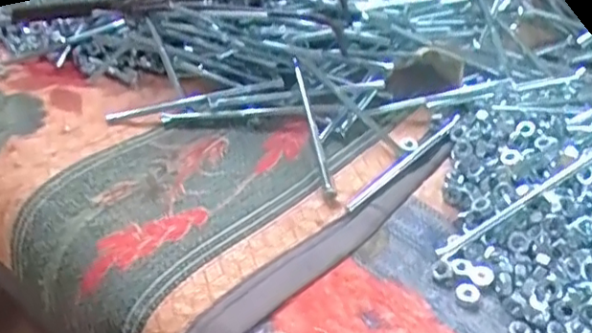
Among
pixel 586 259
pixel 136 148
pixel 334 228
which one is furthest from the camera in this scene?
pixel 136 148

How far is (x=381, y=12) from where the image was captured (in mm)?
548

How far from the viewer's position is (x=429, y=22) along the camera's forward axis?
0.572 meters

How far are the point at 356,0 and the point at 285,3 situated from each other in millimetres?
64

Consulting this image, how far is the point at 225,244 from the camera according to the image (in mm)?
400

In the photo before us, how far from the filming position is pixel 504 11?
0.586 meters

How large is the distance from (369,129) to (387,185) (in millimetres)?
64

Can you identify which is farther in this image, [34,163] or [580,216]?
[34,163]

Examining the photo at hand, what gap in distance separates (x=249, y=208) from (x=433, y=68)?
0.227m

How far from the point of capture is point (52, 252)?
407mm

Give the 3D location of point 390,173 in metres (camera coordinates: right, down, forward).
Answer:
(0.071, 0.005, 0.469)

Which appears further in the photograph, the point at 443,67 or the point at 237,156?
the point at 443,67

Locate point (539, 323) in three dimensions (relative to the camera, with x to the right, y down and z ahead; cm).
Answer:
(14.4, 9.3, 36.6)

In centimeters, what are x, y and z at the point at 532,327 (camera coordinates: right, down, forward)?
(13.9, 9.5, 36.6)

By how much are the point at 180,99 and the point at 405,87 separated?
0.644 feet

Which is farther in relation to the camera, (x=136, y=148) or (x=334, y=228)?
(x=136, y=148)

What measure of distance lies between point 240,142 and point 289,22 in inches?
4.72

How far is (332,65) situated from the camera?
541 mm

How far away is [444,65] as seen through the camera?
1.774ft

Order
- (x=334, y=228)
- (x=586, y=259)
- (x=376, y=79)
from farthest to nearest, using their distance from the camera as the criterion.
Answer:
(x=376, y=79)
(x=334, y=228)
(x=586, y=259)

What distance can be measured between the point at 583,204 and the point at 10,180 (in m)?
0.395

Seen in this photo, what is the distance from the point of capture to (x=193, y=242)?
1.303 feet

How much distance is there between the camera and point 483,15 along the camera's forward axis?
1.937ft
